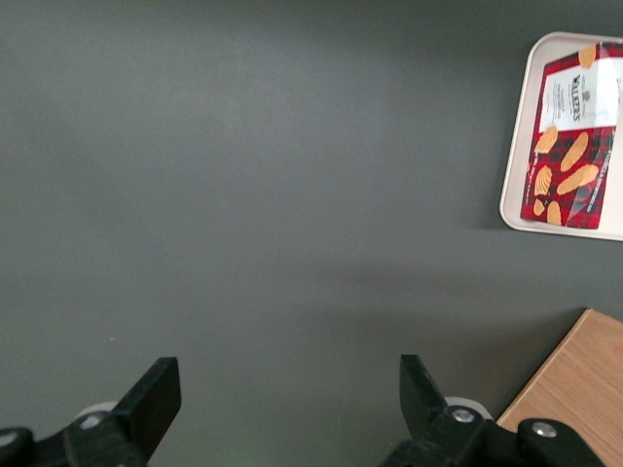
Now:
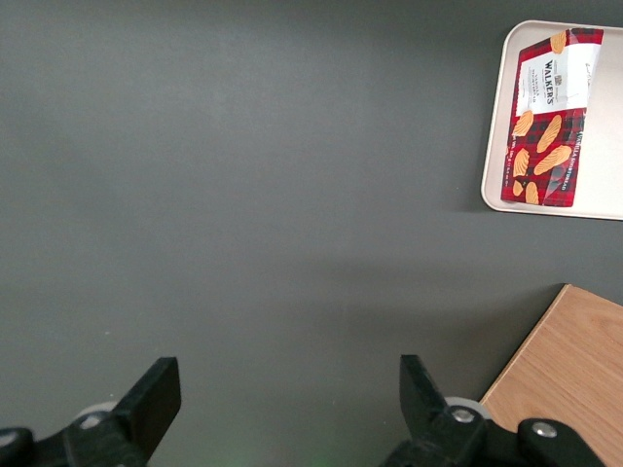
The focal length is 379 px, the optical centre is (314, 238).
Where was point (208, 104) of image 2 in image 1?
[222, 112]
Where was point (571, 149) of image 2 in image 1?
[598, 169]
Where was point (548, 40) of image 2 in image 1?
[576, 54]
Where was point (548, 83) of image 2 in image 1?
[575, 98]
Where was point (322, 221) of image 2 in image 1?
[333, 234]
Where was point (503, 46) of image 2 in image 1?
[528, 58]
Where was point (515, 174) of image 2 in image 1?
[536, 192]
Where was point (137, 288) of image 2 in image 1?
[144, 295]
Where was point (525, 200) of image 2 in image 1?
[546, 220]
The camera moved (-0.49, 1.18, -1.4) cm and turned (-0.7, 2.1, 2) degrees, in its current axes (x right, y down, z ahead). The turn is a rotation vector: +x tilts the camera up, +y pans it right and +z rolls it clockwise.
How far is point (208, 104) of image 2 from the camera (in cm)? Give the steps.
In image 1: (222, 112)
Lens distortion: small
Corrected for the turn = (222, 112) rotated by (0.7, -2.1, -2) degrees = (202, 109)
Shift in x = 202 − 208 = -6 px, too small to triangulate
Depth by eye ≈ 54.3 cm
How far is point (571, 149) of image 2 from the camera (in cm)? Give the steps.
In image 1: (598, 169)
Lens distortion: small
Corrected for the turn = (598, 169) rotated by (0.7, -2.1, -2) degrees = (575, 157)
Shift in y = 157 − 149 = 8 px, too small to triangulate
Depth by eye ≈ 45.8 cm
